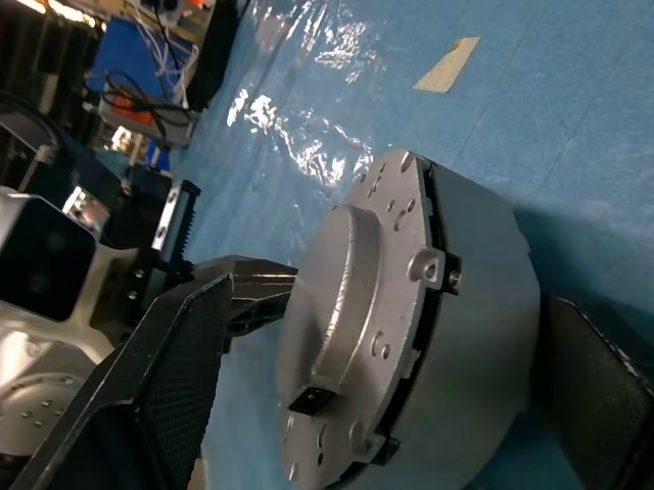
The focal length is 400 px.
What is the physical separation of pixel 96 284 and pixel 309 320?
0.362 ft

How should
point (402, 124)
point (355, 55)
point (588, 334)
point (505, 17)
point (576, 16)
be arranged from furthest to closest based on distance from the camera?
point (355, 55), point (402, 124), point (505, 17), point (576, 16), point (588, 334)

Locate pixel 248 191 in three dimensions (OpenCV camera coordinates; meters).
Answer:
(-0.067, -0.050, 0.364)

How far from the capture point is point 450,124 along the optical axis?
15.8 centimetres

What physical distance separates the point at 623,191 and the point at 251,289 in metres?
0.117

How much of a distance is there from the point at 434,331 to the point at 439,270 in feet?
0.037

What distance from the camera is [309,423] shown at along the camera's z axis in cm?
9.8

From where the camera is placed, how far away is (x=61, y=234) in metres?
0.150

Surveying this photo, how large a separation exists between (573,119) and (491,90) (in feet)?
0.127

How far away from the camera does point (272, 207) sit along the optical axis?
0.297 m

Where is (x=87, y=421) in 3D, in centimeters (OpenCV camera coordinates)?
(-3.2, 2.4, 5.5)

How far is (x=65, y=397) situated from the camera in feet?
0.691

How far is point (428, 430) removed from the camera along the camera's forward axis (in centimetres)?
7.6

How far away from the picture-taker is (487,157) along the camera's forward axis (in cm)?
13.6

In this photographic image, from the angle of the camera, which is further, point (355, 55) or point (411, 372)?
point (355, 55)

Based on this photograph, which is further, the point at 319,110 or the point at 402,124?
the point at 319,110

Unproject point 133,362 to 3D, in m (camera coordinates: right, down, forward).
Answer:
(-0.030, 0.018, 0.063)

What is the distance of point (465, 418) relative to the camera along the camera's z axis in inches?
3.02

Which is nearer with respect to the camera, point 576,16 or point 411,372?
point 411,372

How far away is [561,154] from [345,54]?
0.193 m

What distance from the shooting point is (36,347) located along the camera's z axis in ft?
0.676

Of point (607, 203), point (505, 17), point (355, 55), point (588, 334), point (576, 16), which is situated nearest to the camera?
point (588, 334)

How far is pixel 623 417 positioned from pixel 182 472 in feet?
0.244
